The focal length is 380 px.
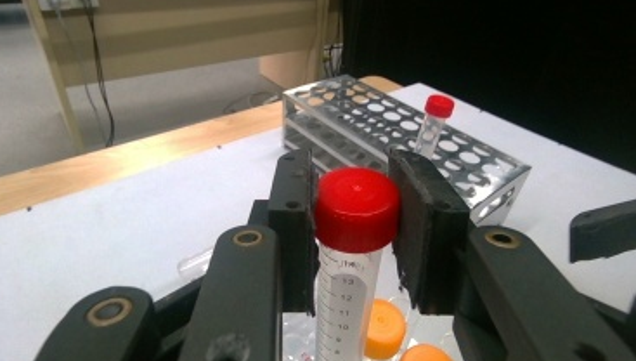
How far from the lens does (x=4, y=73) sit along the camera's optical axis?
7.305ft

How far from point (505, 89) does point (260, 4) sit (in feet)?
3.42

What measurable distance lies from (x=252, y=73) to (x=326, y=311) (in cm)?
251.1

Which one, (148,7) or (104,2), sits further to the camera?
(148,7)

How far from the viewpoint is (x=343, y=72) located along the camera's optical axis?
1.61 meters

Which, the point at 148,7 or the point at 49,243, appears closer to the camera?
the point at 49,243

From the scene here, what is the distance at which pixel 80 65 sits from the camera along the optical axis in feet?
4.37

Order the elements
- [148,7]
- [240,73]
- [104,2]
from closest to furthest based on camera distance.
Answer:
[104,2]
[148,7]
[240,73]

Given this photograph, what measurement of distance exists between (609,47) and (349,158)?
0.92 m

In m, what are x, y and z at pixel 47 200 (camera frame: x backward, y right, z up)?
(-0.387, -0.283, -0.021)

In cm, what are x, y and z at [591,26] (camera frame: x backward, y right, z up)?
(-93.8, 68.4, 38.3)

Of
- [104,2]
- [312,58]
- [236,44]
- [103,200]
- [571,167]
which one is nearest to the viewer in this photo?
[103,200]

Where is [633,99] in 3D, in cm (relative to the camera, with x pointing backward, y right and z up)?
(-91.5, 76.5, 19.6)

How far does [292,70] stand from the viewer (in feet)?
6.88

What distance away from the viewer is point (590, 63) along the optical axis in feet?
3.17

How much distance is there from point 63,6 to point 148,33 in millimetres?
280

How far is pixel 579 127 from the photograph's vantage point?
40.44 inches

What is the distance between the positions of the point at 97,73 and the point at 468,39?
1305 millimetres

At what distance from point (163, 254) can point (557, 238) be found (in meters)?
0.37

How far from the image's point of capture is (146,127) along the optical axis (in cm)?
180.9

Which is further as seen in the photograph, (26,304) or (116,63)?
(116,63)

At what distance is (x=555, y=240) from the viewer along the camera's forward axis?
0.37 meters

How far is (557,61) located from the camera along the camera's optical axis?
1.03m
